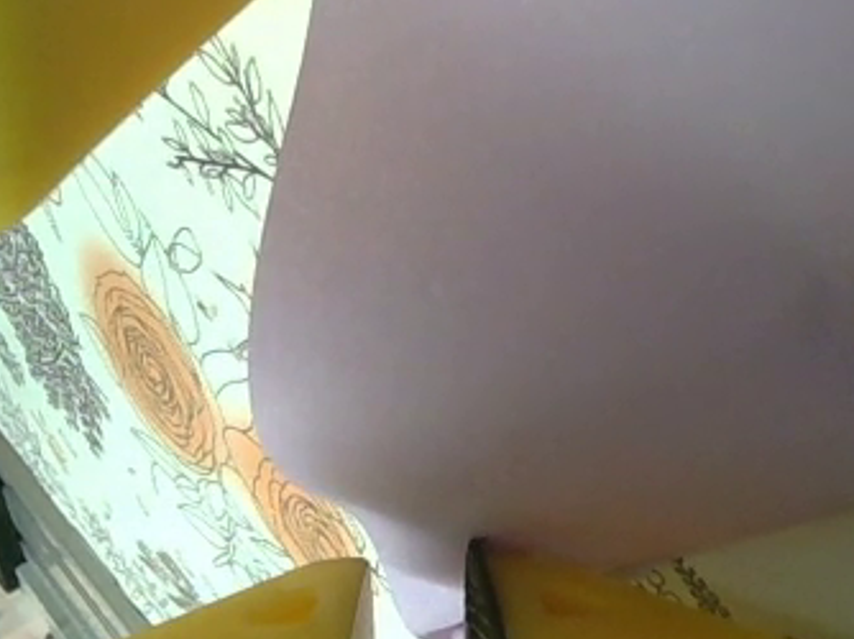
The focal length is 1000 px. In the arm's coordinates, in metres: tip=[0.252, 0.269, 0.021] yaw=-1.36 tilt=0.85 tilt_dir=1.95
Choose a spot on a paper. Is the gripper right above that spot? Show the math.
Paper: pixel (755, 136)
Where the gripper would land: (482, 556)
Offset right in the image ~ 0.018 m
Offset up in the image ~ 0.051 m
Image right, in the arm's axes = (cos(yaw), sin(yaw)) = (cos(-1.36), sin(-1.36)) = (0.209, -0.978)
Image up, in the arm's axes = (-sin(yaw), cos(yaw)) = (0.978, 0.209)
Move = offset right * image right + offset up * image up = 0.018 * (0.209, -0.978) + 0.051 * (0.978, 0.209) = (0.054, -0.007) m
Target = tip + move = (0.252, 0.269) + (0.054, -0.007) = (0.306, 0.262) m
Length of the move = sqrt(0.054**2 + (-0.007)**2) = 0.054 m
Lined up (within 0.02 m)? 0.054 >= 0.02, so no
